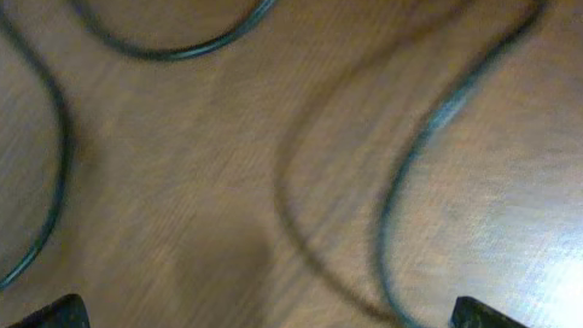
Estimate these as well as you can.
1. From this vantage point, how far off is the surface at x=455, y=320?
0.094 meters.
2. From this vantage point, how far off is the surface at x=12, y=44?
0.228 meters.
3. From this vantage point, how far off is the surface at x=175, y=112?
0.204 meters.
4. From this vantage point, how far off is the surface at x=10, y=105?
0.220 meters.
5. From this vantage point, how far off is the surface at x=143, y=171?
0.200 meters.
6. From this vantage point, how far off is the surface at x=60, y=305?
0.081 meters.
